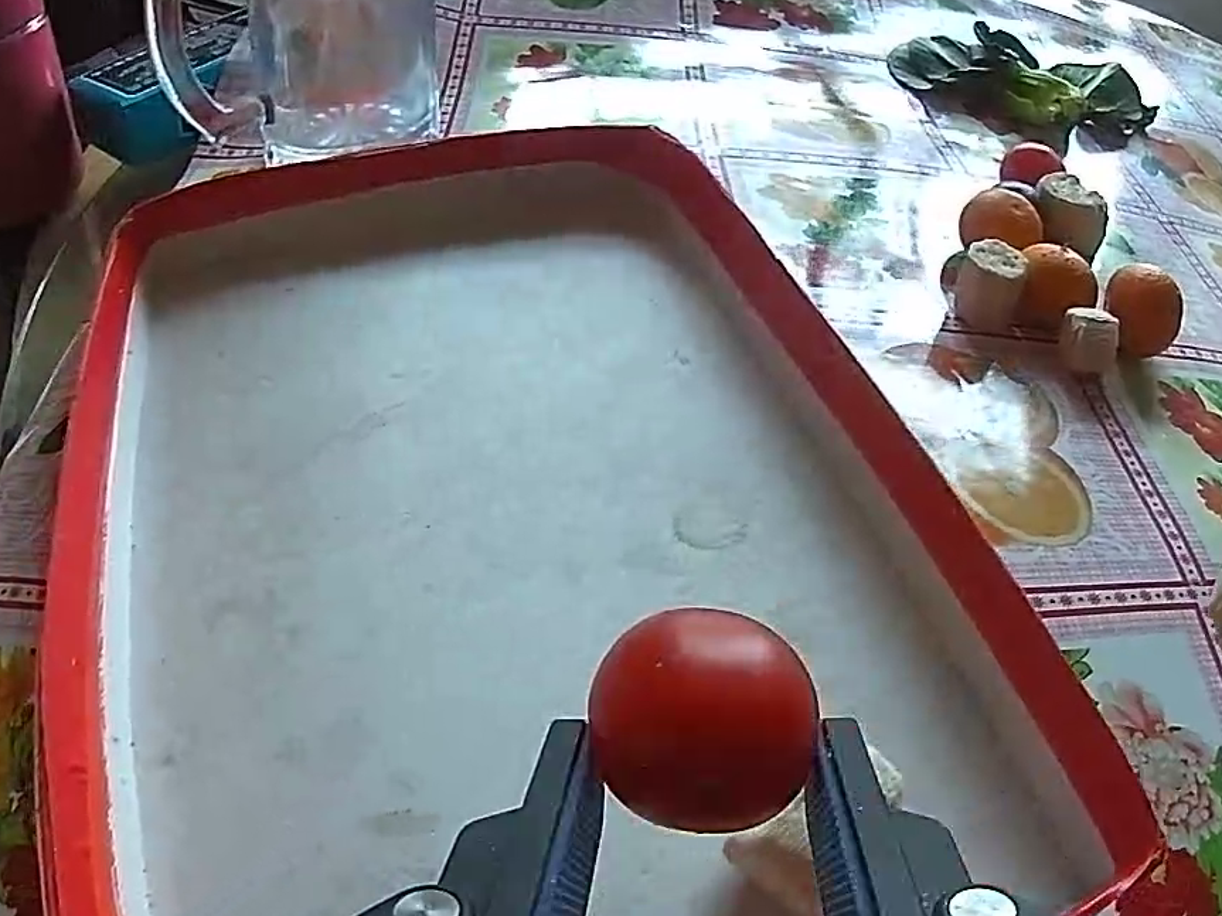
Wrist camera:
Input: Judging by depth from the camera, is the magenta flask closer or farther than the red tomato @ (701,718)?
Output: Farther
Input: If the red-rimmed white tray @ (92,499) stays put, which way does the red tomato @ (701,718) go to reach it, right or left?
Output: Left
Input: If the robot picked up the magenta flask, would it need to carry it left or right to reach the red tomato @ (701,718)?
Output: Right
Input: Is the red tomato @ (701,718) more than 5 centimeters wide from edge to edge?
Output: No
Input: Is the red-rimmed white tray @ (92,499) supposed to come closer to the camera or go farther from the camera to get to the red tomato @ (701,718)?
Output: Closer
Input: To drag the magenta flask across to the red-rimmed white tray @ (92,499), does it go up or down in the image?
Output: Down
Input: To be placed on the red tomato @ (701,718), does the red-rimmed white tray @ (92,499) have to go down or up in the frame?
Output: Down
